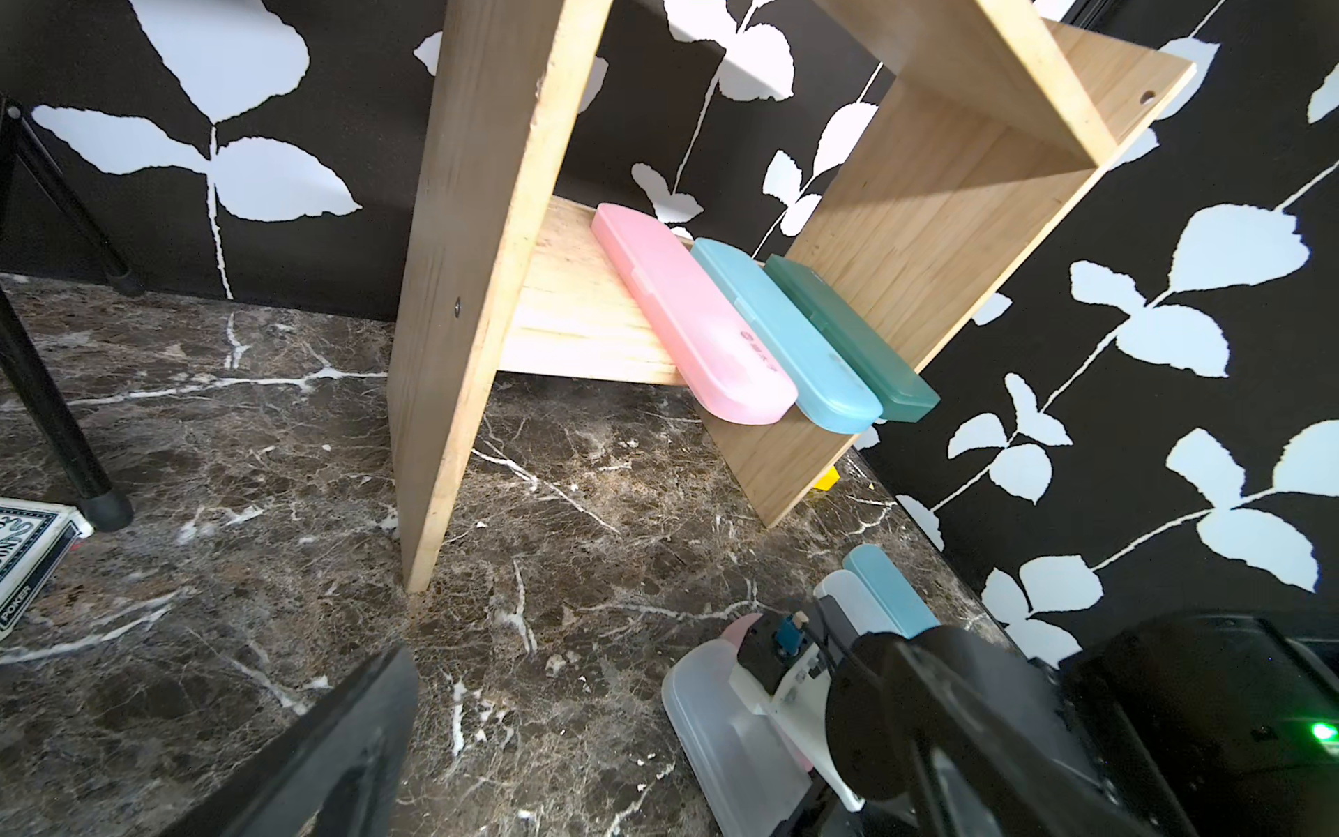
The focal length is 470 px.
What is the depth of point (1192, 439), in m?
0.567
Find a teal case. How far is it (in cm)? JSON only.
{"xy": [839, 402], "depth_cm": 30.8}
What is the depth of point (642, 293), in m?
0.302
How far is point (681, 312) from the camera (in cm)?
28.9
